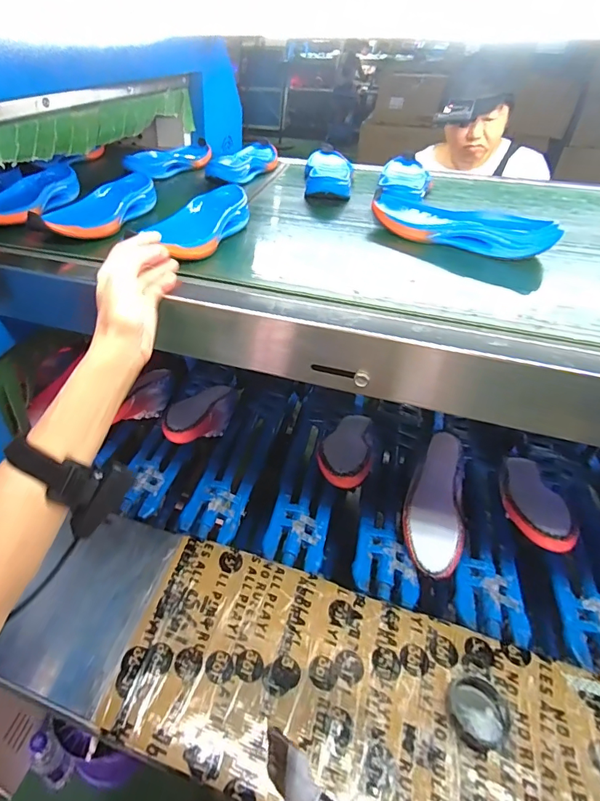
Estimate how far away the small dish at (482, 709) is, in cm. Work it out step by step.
Edge pixels: (479, 676), (479, 751)
True size ≈ 8.3 cm
Size in the image = 751 - 676 = 75 px
Focal length ≈ 440 px
Depth = focal length × true size / size in the image = 440 × 8.3 / 75 = 48.7 cm
